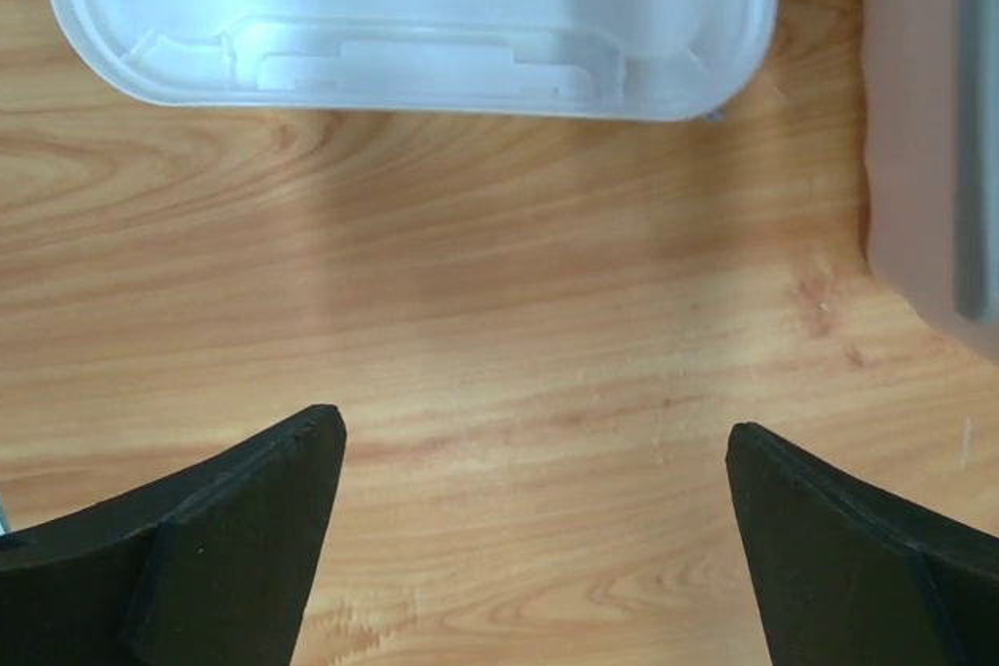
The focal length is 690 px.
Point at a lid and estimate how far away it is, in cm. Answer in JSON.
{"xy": [609, 37], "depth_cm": 22.5}
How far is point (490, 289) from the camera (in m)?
0.25
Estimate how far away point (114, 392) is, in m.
0.25
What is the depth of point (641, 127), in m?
0.24
